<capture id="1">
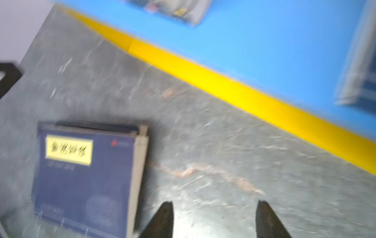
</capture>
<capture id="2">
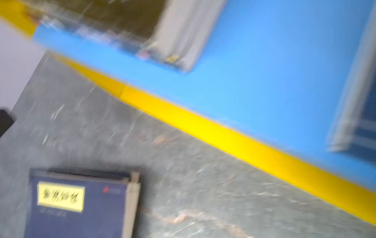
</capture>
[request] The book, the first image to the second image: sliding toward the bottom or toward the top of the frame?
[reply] toward the bottom
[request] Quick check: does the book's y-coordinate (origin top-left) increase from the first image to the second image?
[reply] yes
